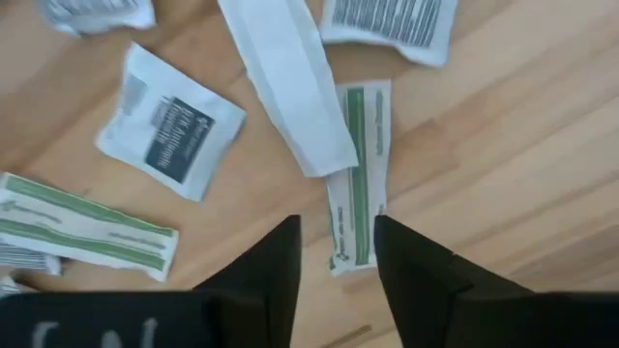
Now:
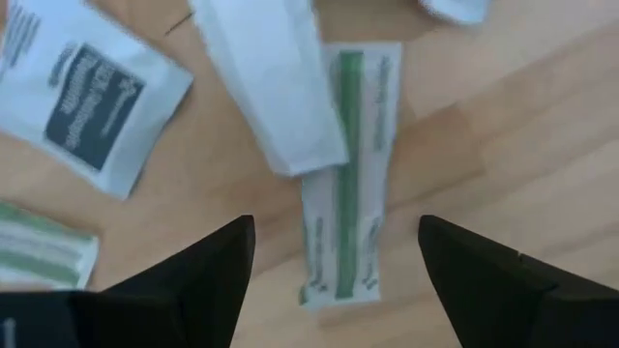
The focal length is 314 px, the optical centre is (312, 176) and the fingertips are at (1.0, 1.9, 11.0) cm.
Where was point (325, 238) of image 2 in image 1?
[345, 221]
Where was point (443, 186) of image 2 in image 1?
[428, 177]
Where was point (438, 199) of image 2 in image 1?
[425, 187]
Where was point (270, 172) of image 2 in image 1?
[303, 175]
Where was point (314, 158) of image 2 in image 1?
[334, 164]
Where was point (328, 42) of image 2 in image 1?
[338, 83]
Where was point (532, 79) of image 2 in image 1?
[484, 99]
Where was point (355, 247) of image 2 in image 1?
[368, 226]
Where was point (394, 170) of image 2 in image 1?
[392, 168]
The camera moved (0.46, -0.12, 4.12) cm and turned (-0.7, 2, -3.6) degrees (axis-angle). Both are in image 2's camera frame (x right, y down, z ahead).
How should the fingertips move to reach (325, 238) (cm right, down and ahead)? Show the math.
In image 1: (345, 221)
Lens distortion: small
Corrected for the turn = (345, 221) rotated by (0.7, -2, 3.6) degrees = (331, 219)
Parallax in y = 219 - 238 = -19 px
Pixels from centre = 219 - 176 = 43 px
Depth = (focal length * move down - pixels from centre * move ahead) / parallax = (314 * (-0.12) - 43 * 4.12) / (-19) = (-37.68 - 177.16) / (-19) = -214.84 / (-19) = 11.3 cm
Right of the camera = (x - centre x) * depth / focal length = (325 - 312) * 11.3 / 314 = 0.5 cm
Down from the camera = (y - centre y) * depth / focal length = (238 - 176) * 11.3 / 314 = 2.2 cm
Offset = (right, down, depth) - fingertips = (0.5, 2.2, 11.3) - (1.0, 1.9, 11.0) = (-0.5, 0.3, 0.3) cm
If I closed now, would that point be between the fingertips? yes
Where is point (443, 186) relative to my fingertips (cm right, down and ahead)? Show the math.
In image 1: (428, 177)
Lens distortion: small
Corrected for the turn = (428, 177) rotated by (0.7, -2, 3.6) degrees = (416, 180)
Parallax in x = 416 - 443 = -27 px
Pixels from centre = 416 - 312 = 104 px
Depth = (focal length * move right - pixels from centre * move ahead) / parallax = (314 * 0.46 - 104 * 4.12) / (-27) = (144.44 - 428.48) / (-27) = -284.04 / (-27) = 10.5 cm
Right of the camera = (x - centre x) * depth / focal length = (443 - 312) * 10.5 / 314 = 4.4 cm
Down from the camera = (y - centre y) * depth / focal length = (186 - 176) * 10.5 / 314 = 0.3 cm
Offset = (right, down, depth) - fingertips = (4.4, 0.3, 10.5) - (1.0, 1.9, 11.0) = (3.4, -1.6, -0.5) cm
If I closed now, would that point be between the fingertips? maybe
